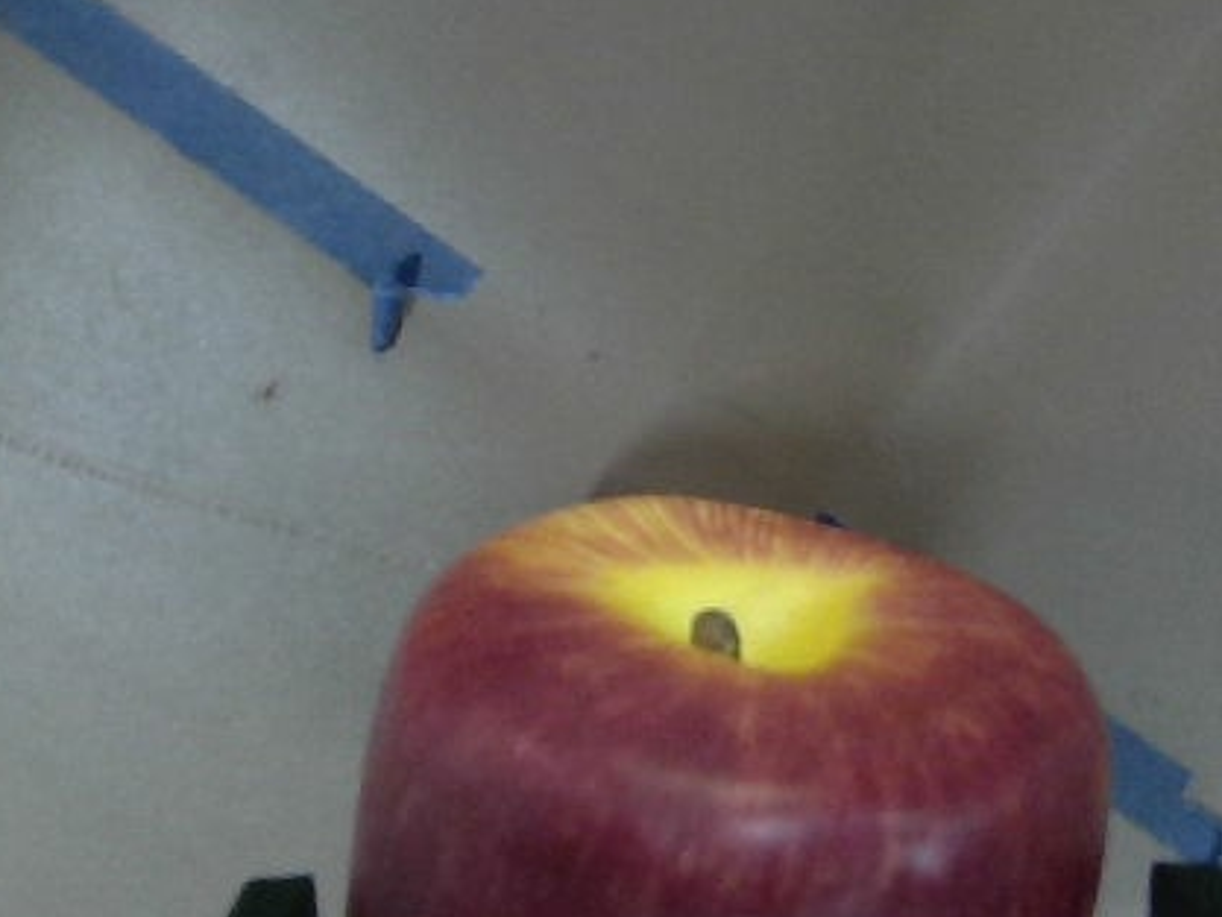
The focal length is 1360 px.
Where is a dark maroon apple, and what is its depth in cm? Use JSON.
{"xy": [731, 807], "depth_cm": 10.5}
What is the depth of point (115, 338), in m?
0.172
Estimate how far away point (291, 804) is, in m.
0.187
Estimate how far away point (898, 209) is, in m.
0.159
